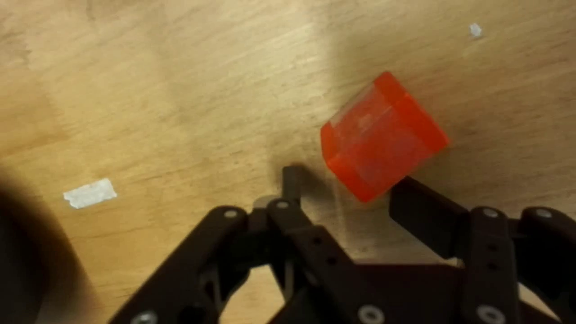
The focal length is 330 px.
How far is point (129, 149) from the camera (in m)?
0.188
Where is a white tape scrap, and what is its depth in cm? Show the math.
Pixel: (90, 193)
Edge pixels: (86, 184), (93, 205)
Span in the image = √((93 − 86)² + (205 − 184)²) = 22 px
True span ≈ 1.4 cm
Depth = focal length × true span ÷ span in the image = 330 × 1.4 ÷ 22 = 21.0 cm
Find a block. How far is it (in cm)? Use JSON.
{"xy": [382, 139], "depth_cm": 10.6}
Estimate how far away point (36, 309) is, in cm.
22.1
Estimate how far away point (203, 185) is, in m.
0.185
